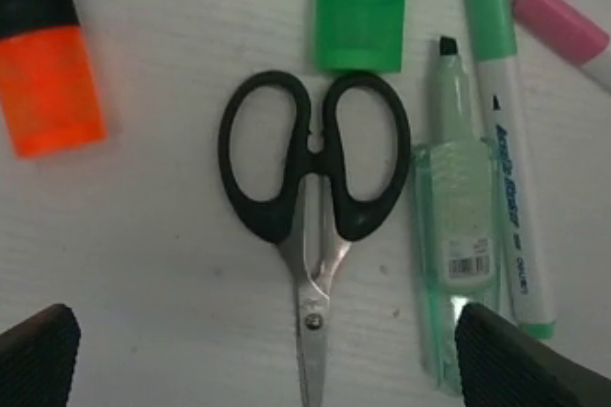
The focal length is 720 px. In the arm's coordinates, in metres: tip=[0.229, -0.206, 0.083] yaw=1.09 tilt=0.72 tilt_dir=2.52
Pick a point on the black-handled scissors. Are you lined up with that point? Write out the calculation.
Black-handled scissors: at (275, 218)
Where the gripper would land if it went straight down: (236, 285)
Offset right in the image ≈ 0.011 m
Offset up in the image ≈ 0.022 m
Image right, in the arm's axes = (cos(yaw), sin(yaw)) = (cos(1.09), sin(1.09)) = (0.462, 0.887)
Image up, in the arm's axes = (-sin(yaw), cos(yaw)) = (-0.887, 0.462)
Move = offset right * image right + offset up * image up = 0.011 * (0.462, 0.887) + 0.022 * (-0.887, 0.462) = (-0.014, 0.020) m
Goal = tip + move = (0.229, -0.206) + (-0.014, 0.020) = (0.215, -0.186) m
Length of the move = sqrt((-0.014)^2 + 0.020^2) = 0.024 m
Lined up (within 0.02 m)? 0.024 >= 0.02, so no
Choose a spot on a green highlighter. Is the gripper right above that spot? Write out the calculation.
Green highlighter: at (459, 203)
Where the gripper would land if it went straight down: (236, 285)
Offset right in the image ≈ 0.068 m
Offset up in the image ≈ 0.026 m
Image right, in the arm's axes = (cos(yaw), sin(yaw)) = (cos(1.09), sin(1.09)) = (0.462, 0.887)
Image up, in the arm's axes = (-sin(yaw), cos(yaw)) = (-0.887, 0.462)
Move = offset right * image right + offset up * image up = 0.068 * (0.462, 0.887) + 0.026 * (-0.887, 0.462) = (0.008, 0.072) m
Goal = tip + move = (0.229, -0.206) + (0.008, 0.072) = (0.237, -0.134) m
Length of the move = sqrt(0.008^2 + 0.072^2) = 0.072 m
Lined up (within 0.02 m)? 0.072 >= 0.02, so no
